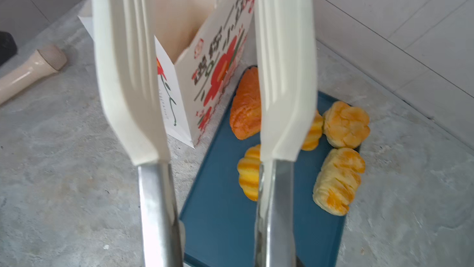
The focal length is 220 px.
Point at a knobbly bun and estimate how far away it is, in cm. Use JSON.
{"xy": [346, 123], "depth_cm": 40.5}
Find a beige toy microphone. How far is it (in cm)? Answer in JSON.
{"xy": [3, 95], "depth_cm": 41.3}
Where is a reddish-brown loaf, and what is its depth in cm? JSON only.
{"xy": [245, 109], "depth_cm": 40.7}
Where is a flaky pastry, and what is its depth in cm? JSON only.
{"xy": [337, 179], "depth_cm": 37.4}
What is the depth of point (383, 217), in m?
0.404
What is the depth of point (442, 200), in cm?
42.1
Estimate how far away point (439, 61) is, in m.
0.409
